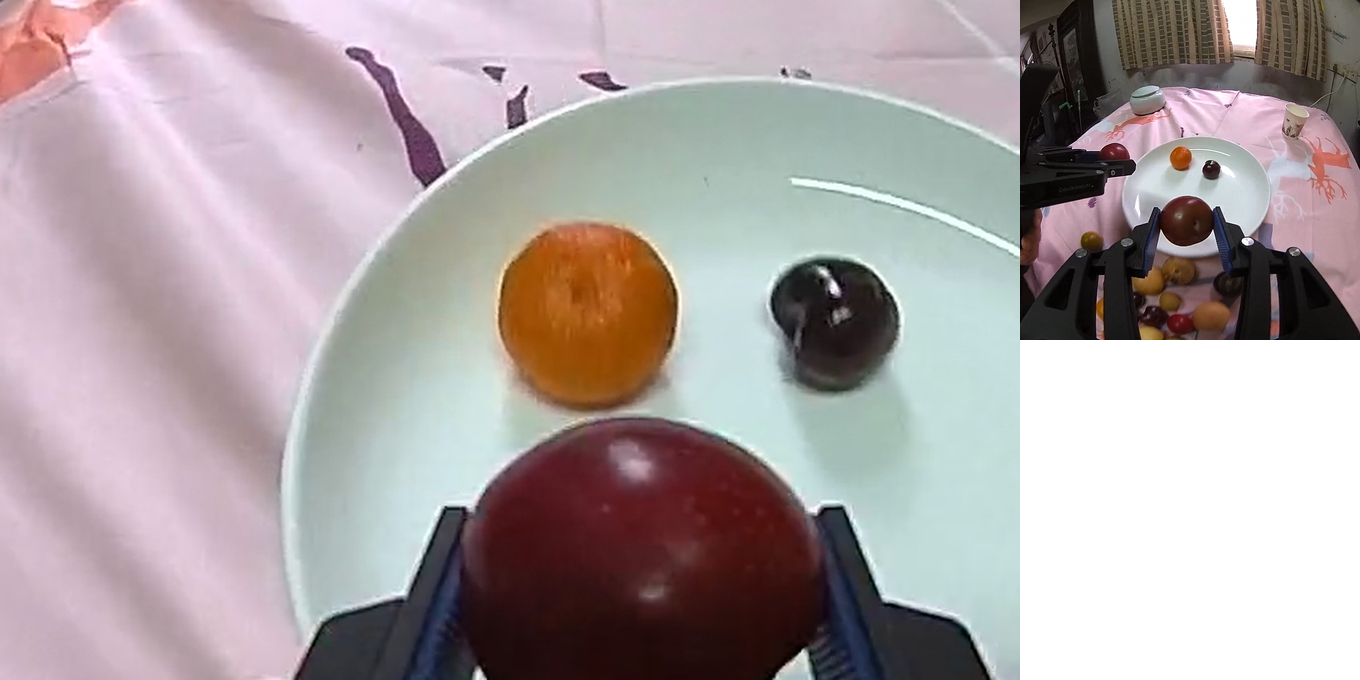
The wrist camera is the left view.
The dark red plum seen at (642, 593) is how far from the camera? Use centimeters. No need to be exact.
Depth: 9 cm.

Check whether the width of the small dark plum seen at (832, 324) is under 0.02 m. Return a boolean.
False

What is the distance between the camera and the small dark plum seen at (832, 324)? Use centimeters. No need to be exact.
About 25 cm from the camera.

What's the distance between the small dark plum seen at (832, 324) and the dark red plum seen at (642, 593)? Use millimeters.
Looks like 167 mm.

